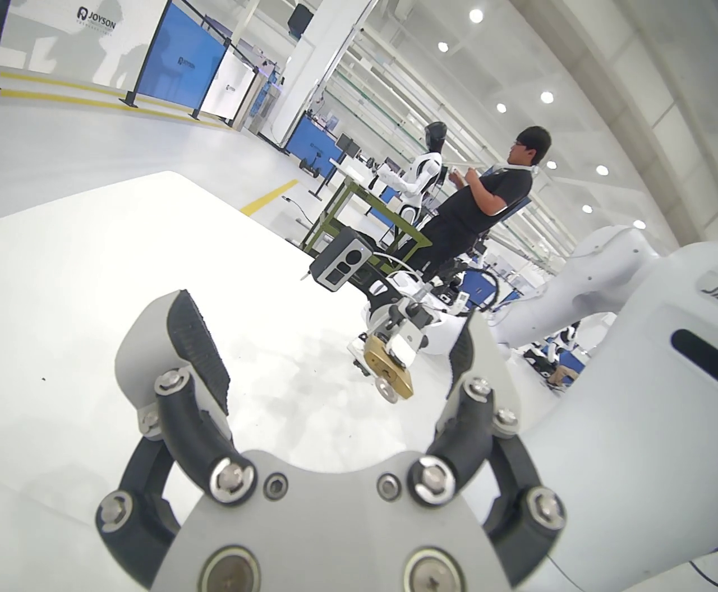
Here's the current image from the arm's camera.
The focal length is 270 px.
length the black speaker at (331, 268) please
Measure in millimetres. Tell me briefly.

Approximately 66 millimetres.

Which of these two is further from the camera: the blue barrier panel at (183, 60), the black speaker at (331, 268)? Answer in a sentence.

My answer is the blue barrier panel.

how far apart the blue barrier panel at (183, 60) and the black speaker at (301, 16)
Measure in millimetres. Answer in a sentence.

It's about 2920 millimetres.

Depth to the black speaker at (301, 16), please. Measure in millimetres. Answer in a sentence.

It's 4273 millimetres away.

